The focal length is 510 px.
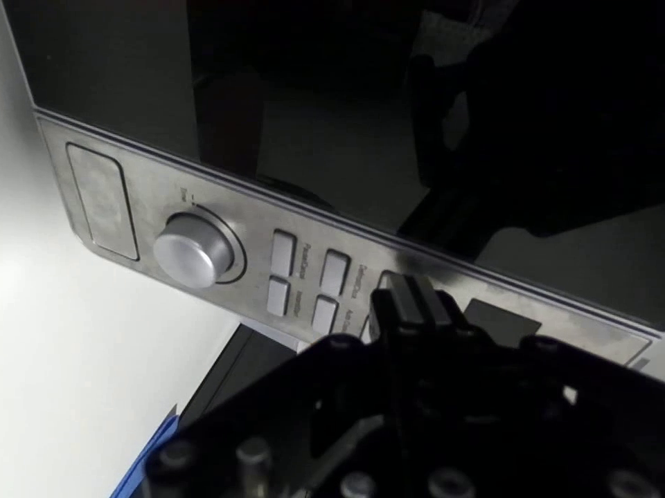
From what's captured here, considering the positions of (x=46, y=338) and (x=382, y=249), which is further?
(x=46, y=338)

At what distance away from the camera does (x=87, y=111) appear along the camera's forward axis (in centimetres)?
18.4

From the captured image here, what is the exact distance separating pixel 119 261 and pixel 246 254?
7.7cm

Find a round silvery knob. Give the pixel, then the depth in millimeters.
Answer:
(195,251), 197 millimeters

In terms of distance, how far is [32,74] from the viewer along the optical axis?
0.182m

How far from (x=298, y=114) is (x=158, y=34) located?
48 mm

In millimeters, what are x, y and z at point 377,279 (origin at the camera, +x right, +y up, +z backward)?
(17, -11, -186)

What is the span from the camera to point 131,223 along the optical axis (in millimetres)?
218

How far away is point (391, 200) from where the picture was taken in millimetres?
160

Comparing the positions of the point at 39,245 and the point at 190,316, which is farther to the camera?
the point at 190,316

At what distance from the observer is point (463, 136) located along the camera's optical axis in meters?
0.137

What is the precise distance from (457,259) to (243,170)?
78 millimetres

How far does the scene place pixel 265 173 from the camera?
0.566 feet

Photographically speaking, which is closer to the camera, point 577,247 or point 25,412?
point 577,247

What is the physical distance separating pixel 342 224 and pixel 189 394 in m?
0.474

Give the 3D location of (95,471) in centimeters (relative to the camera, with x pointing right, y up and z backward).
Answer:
(-19.9, -18.8, -42.5)

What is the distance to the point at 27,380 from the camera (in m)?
0.293

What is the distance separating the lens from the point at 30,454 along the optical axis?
12.74 inches
